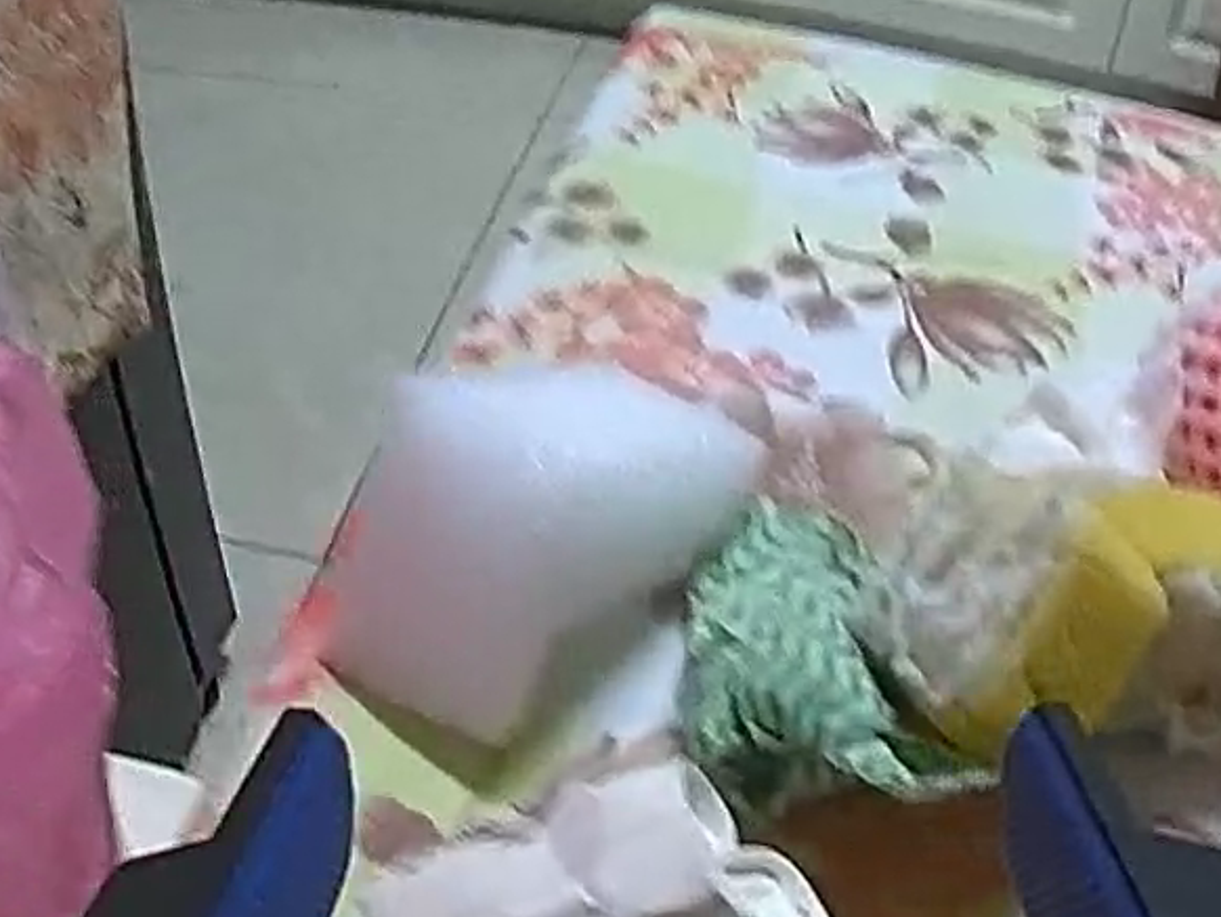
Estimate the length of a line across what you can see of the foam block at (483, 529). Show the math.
True span ≈ 6.5 cm
Endpoints: (363, 480), (645, 595)
Span in pixels = √((645 - 363)² + (595 - 480)²) = 305 px
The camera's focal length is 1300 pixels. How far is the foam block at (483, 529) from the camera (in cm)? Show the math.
Depth = focal length · true span / span in pixels = 1300 · 6.5 / 305 = 27.7 cm
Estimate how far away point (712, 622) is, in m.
0.271
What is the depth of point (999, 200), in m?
0.456
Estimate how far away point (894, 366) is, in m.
0.377
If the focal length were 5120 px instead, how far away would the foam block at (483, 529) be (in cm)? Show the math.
Depth = focal length · true span / span in pixels = 5120 · 6.5 / 305 = 109.1 cm
